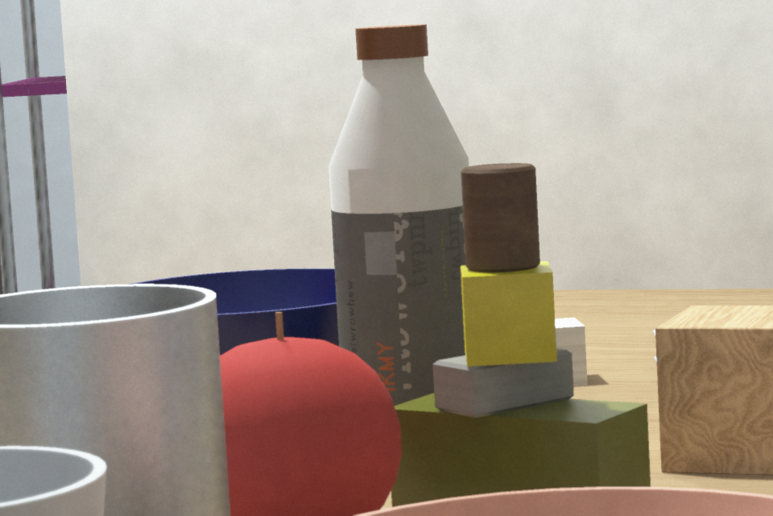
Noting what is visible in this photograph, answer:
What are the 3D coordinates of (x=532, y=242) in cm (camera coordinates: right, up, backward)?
(5.6, 0.6, -87.8)

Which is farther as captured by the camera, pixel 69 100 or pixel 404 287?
pixel 69 100

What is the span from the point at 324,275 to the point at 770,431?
29.9cm

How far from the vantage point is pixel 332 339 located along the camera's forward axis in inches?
40.59

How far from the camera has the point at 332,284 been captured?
1.150 metres

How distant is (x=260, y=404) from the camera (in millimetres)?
814

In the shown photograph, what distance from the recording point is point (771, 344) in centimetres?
92.2

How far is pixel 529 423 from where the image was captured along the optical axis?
0.868 meters

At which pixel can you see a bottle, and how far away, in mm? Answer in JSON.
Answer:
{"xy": [398, 217], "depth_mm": 946}

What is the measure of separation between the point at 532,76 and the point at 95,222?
33.3cm

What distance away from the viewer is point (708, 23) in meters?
1.442

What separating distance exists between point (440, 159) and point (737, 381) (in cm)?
15.1

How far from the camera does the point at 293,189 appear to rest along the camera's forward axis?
155.3cm

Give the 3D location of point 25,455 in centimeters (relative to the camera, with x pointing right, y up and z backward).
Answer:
(-9.5, -5.2, -60.6)

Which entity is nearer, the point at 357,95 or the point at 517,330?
the point at 517,330

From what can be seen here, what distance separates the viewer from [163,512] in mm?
701

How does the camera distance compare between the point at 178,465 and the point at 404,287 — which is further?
the point at 404,287

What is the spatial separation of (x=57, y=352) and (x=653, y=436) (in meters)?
0.400
